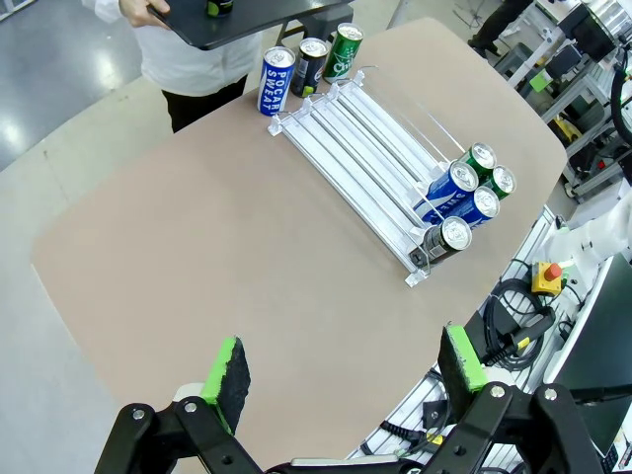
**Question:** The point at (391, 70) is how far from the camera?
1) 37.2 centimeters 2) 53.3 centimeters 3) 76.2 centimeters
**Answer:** 3) 76.2 centimeters

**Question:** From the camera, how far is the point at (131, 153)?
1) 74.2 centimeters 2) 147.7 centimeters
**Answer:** 2) 147.7 centimeters

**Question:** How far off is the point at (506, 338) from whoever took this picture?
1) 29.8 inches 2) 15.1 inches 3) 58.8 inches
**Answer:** 1) 29.8 inches

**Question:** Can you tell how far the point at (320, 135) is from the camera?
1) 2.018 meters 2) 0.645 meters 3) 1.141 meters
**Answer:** 2) 0.645 meters

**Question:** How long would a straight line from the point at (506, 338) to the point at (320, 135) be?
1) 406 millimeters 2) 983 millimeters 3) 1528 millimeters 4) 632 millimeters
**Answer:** 4) 632 millimeters

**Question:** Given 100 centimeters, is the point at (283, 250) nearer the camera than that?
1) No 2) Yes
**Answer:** 2) Yes

